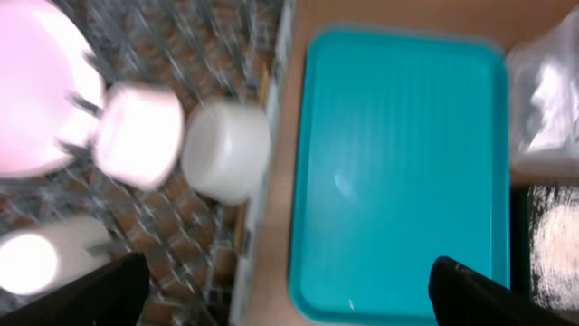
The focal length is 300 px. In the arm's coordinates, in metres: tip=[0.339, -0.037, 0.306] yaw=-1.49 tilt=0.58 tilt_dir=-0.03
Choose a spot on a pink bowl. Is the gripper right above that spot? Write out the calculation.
Pink bowl: at (47, 73)
Where the gripper would land: (271, 215)
Gap right in the image: about -0.252 m
Gap up in the image: about 0.157 m
Image right, in the arm's axes = (cos(yaw), sin(yaw)) = (cos(-1.49), sin(-1.49)) = (0.081, -0.997)
Image up, in the arm's axes = (-sin(yaw), cos(yaw)) = (0.997, 0.081)
Move = gap right * image right + gap up * image up = -0.252 * (0.081, -0.997) + 0.157 * (0.997, 0.081) = (0.136, 0.264) m
Target = tip + move = (0.339, -0.037) + (0.136, 0.264) = (0.475, 0.227) m
Length of the move = sqrt(0.136^2 + 0.264^2) = 0.297 m
Lined up (within 0.02 m)? 0.297 >= 0.02, so no
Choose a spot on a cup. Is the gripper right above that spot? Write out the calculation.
Cup: at (228, 139)
Where the gripper would land: (271, 215)
Gap right in the image: about -0.045 m
Gap up in the image: about 0.079 m
Image right, in the arm's axes = (cos(yaw), sin(yaw)) = (cos(-1.49), sin(-1.49)) = (0.081, -0.997)
Image up, in the arm's axes = (-sin(yaw), cos(yaw)) = (0.997, 0.081)
Move = gap right * image right + gap up * image up = -0.045 * (0.081, -0.997) + 0.079 * (0.997, 0.081) = (0.075, 0.051) m
Target = tip + move = (0.339, -0.037) + (0.075, 0.051) = (0.414, 0.014) m
Length of the move = sqrt(0.075^2 + 0.051^2) = 0.091 m
Lined up (within 0.02 m)? 0.091 >= 0.02, so no
